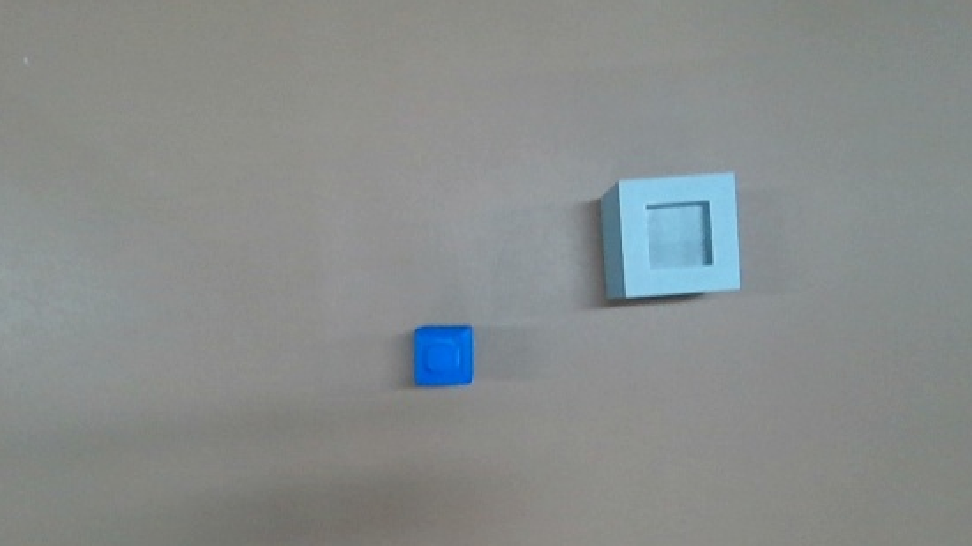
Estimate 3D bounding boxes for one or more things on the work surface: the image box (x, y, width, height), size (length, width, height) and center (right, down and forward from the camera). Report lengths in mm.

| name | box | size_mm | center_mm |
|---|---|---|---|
| light blue square block | [601, 173, 139, 127] | [98, 92, 80] | [146, -26, 574] |

